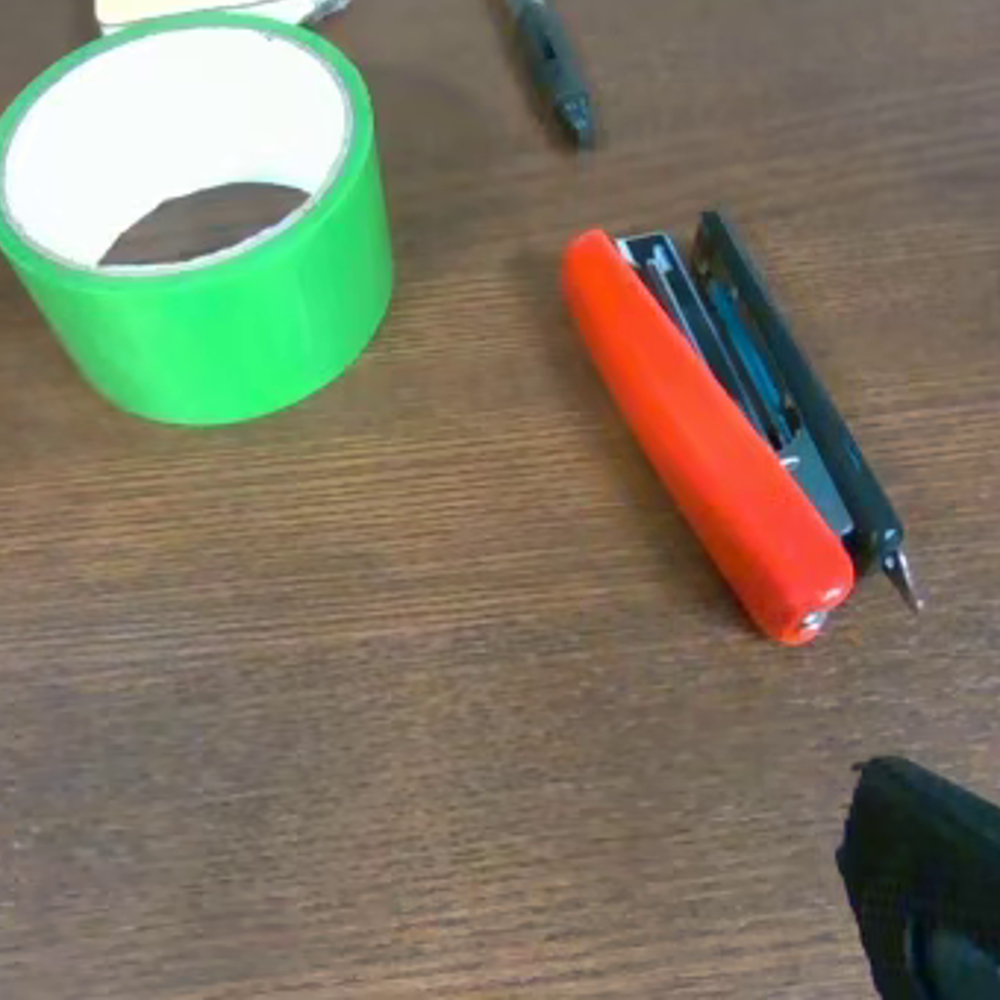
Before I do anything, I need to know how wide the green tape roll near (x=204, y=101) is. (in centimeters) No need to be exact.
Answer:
8
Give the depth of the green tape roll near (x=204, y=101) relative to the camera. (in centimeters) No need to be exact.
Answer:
25
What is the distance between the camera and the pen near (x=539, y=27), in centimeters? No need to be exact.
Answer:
28
